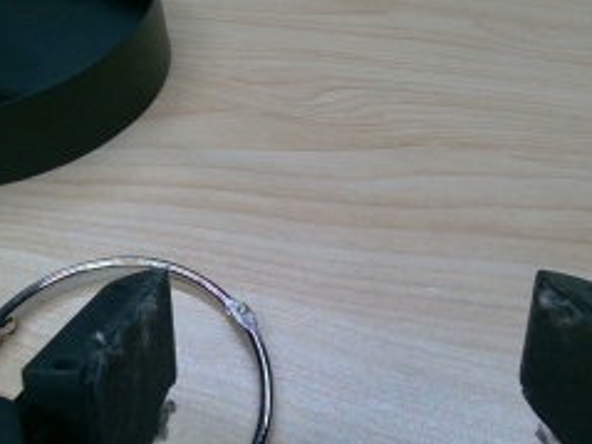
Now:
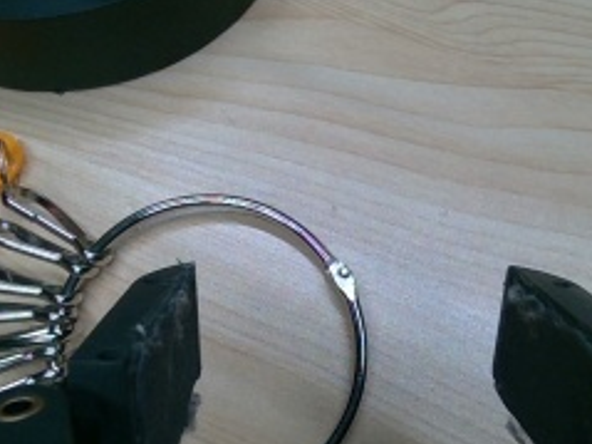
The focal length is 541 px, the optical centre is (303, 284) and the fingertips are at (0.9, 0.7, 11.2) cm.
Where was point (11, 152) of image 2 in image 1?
out of view
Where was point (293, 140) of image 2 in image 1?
[190, 208]
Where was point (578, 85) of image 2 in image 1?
[437, 140]
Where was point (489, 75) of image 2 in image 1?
[360, 140]
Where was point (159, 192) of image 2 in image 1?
[62, 263]
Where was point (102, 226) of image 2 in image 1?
[4, 299]
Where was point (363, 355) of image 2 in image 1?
[268, 386]
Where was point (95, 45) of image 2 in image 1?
out of view
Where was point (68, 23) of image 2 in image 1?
out of view
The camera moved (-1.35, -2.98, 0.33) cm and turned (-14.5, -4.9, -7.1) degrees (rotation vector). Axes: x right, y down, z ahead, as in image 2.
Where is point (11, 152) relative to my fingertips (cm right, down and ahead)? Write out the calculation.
Same point in image 1: out of view, so can't triangulate
Depth by eye ≈ 16.7 cm
Right of the camera = (x - centre x) * depth / focal length = (11 - 303) * 16.7 / 541 = -9.0 cm
Down from the camera = (y - centre y) * depth / focal length = (152 - 284) * 16.7 / 541 = -4.1 cm
Offset = (right, down, depth) - fingertips = (-9.0, -4.1, 16.7) - (0.9, 0.7, 11.2) = (-9.9, -4.8, 5.5) cm
Would the fingertips close on that exact spot? no
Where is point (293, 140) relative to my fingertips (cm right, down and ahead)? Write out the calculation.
Same point in image 1: (190, 208)
Lens distortion: small
Without the rotation = (190, 208) rotated by (14.5, 4.9, 7.1) degrees = (251, 51)
Disparity in y = 51 - 140 = -89 px
Pixels from centre = 51 - 284 = -233 px
Depth = (focal length * move down - pixels from centre * move ahead) / disparity = (541 * (-2.98) - (-233) * 0.33) / (-89) = (-1612.18 - (-76.89)) / (-89) = -1535.29 / (-89) = 17.3 cm
Right of the camera = (x - centre x) * depth / focal length = (293 - 303) * 17.3 / 541 = -0.3 cm
Down from the camera = (y - centre y) * depth / focal length = (140 - 284) * 17.3 / 541 = -4.6 cm
Offset = (right, down, depth) - fingertips = (-0.3, -4.6, 17.3) - (0.9, 0.7, 11.2) = (-1.2, -5.3, 6.1) cm
Would the fingertips close on that exact spot? no
